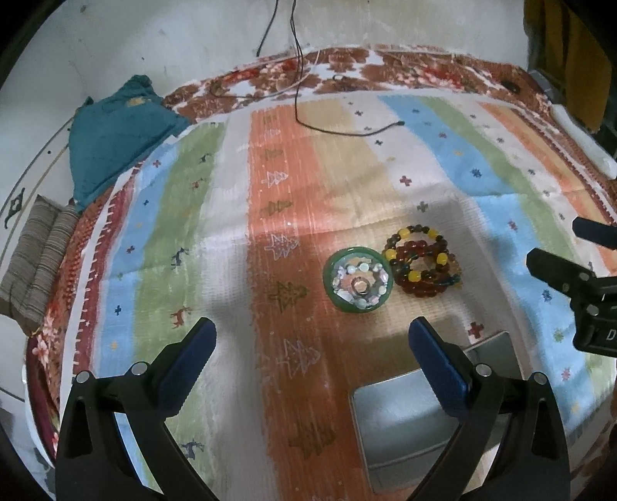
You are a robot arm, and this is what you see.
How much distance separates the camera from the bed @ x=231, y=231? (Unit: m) Approximately 0.297m.
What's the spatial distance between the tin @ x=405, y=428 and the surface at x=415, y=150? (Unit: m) Around 0.401m.
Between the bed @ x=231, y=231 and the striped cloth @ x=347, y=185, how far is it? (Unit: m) Around 0.172m, point to point.
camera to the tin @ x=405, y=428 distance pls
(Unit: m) It's about 0.161m away.
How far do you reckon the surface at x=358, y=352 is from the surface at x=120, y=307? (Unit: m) ~0.334m
